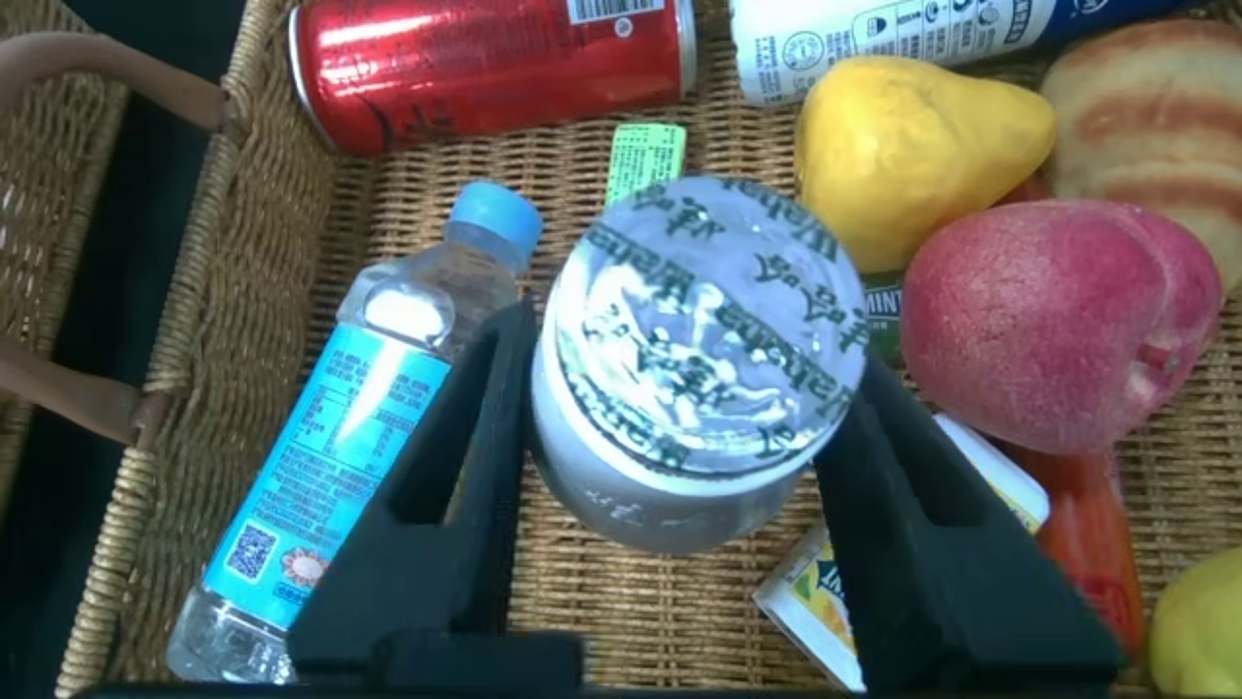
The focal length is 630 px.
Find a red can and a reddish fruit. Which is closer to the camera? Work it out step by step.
Red can: pixel (495, 70), depth ≈ 23.6 cm
Reddish fruit: pixel (1056, 319), depth ≈ 15.2 cm
Depths: 15.2 < 23.6
Answer: reddish fruit
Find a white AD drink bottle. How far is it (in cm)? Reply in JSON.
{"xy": [695, 360], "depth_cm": 8.6}
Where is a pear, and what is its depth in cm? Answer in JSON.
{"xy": [913, 158], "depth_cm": 19.3}
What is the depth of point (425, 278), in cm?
20.0
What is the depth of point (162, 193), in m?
0.29
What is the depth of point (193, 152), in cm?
29.2
